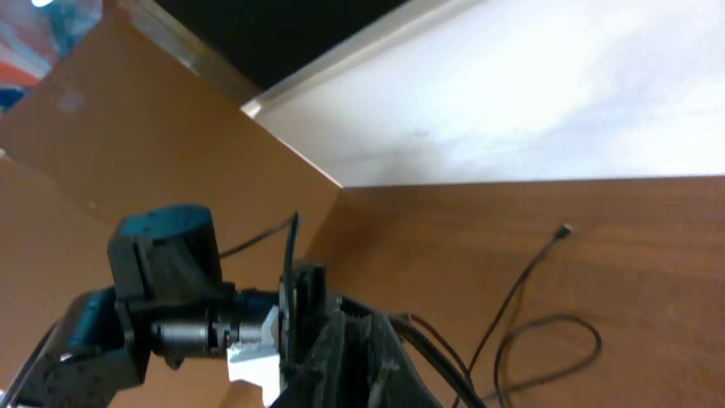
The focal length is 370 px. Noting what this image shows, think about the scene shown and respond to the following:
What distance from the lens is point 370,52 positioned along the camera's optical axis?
23.75 inches

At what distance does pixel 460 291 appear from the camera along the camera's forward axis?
66.9cm

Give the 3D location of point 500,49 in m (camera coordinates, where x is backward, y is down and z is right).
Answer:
(-0.472, -0.198, 0.181)

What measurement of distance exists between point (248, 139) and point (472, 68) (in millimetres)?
721

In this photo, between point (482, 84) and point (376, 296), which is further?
point (376, 296)

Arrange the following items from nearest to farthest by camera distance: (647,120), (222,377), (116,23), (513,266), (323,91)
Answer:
(647,120)
(513,266)
(323,91)
(116,23)
(222,377)

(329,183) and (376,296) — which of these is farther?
(329,183)

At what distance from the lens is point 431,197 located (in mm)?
878

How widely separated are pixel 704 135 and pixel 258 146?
3.142ft

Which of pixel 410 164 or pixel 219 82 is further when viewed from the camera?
pixel 219 82

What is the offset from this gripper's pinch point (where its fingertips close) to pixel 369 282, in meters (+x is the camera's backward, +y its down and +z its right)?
(-0.768, 0.153, 0.024)

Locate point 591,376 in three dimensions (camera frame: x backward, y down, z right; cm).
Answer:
(-45.6, 21.8, 29.1)

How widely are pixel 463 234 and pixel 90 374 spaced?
63.0 centimetres

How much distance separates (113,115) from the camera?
87.3 centimetres

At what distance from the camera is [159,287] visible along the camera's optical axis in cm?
26.6

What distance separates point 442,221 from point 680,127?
0.438 metres

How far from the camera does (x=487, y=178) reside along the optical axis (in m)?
0.758

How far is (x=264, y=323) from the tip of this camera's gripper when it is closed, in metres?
0.197

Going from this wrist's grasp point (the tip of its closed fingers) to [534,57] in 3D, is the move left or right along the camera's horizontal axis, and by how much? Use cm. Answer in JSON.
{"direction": "right", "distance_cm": 21.9}

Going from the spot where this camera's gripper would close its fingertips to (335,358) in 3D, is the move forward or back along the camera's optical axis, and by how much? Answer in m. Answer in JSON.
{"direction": "back", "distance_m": 0.027}

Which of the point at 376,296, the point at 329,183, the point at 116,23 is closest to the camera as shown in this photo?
the point at 376,296

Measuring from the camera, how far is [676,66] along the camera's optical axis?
15.21 inches

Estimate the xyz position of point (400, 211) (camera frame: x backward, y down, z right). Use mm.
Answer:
(-937, 22, 104)

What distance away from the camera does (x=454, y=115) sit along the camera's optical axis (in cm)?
63.2

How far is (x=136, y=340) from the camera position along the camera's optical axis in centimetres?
27.1

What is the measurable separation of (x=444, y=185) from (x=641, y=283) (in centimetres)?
45.4

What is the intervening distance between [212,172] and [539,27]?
0.846 m
